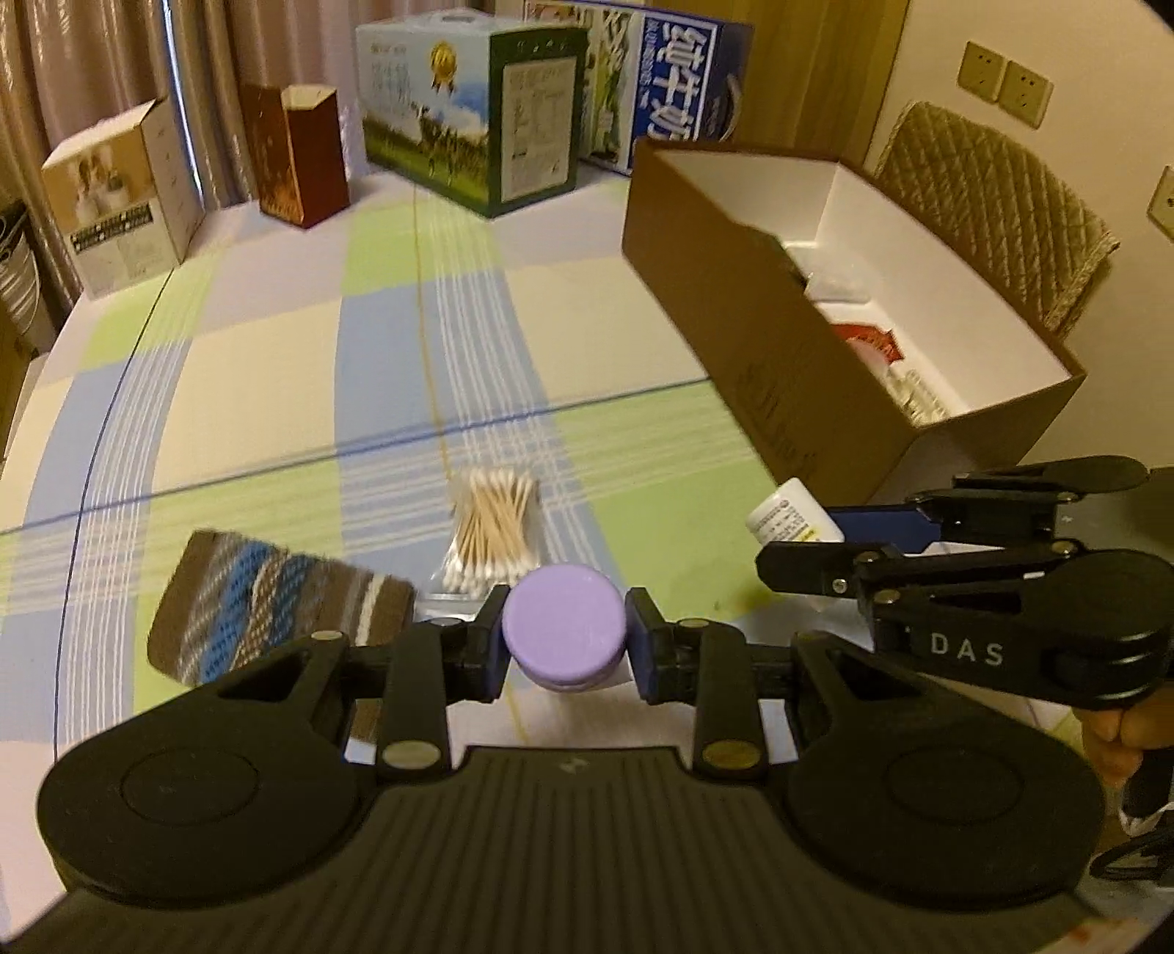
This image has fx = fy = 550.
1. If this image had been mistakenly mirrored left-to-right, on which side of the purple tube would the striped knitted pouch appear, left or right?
right
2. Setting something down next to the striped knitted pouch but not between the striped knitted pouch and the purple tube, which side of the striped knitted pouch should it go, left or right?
left
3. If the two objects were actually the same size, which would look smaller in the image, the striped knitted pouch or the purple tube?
the striped knitted pouch
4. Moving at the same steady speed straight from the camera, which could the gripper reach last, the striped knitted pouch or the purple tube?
the striped knitted pouch
